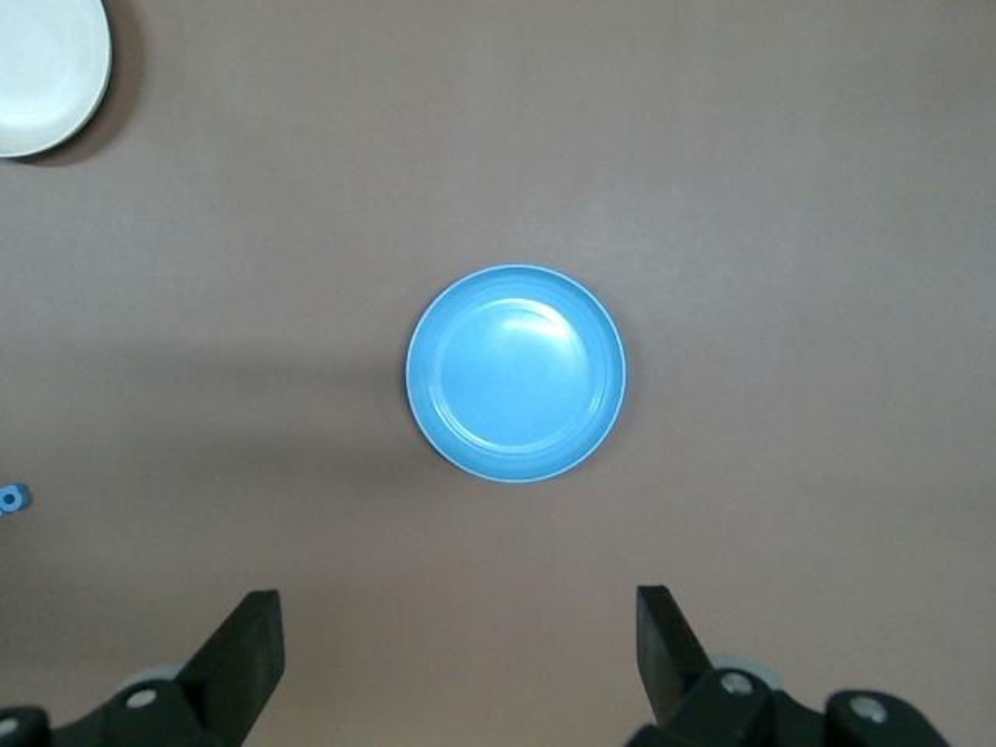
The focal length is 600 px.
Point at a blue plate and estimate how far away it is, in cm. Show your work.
Pixel: (517, 361)
Opposite edges: (406, 373), (624, 373)
Apparent span = 624 - 406 = 218 px
Physical span: about 19.8 cm
Distance from the camera = focal length * physical span / apparent span = 600 * 19.8 / 218 = 54.5 cm
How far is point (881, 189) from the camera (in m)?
0.548
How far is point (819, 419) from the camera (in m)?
0.571
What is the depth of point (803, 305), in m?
0.560
